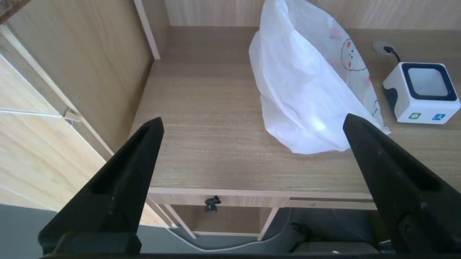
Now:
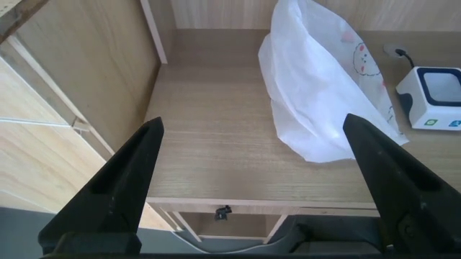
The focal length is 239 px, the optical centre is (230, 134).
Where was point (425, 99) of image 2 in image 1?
[408, 93]
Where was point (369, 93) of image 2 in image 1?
[356, 87]
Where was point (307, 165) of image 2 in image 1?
[294, 156]
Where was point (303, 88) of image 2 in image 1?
[289, 82]
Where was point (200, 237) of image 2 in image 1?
[195, 233]
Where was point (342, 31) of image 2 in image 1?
[330, 28]
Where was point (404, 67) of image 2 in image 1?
[391, 63]
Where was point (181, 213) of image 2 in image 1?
[172, 206]
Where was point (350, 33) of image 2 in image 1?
[338, 30]
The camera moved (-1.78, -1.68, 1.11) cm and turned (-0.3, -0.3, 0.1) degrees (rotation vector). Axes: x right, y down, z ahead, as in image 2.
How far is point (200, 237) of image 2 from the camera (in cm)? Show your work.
In image 1: (195, 233)
Lens distortion: small
Corrected for the turn = (195, 233) rotated by (0.3, 0.3, -0.1) degrees = (197, 232)
Disparity in y = 232 - 237 = -5 px, too small to triangulate
Depth: about 96.3 cm
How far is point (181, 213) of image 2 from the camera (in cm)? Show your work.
In image 1: (172, 206)
Lens distortion: small
Corrected for the turn = (172, 206) rotated by (0.3, 0.3, -0.1) degrees = (174, 205)
Disparity in y = 205 - 213 = -8 px, too small to triangulate
Depth: about 64.0 cm
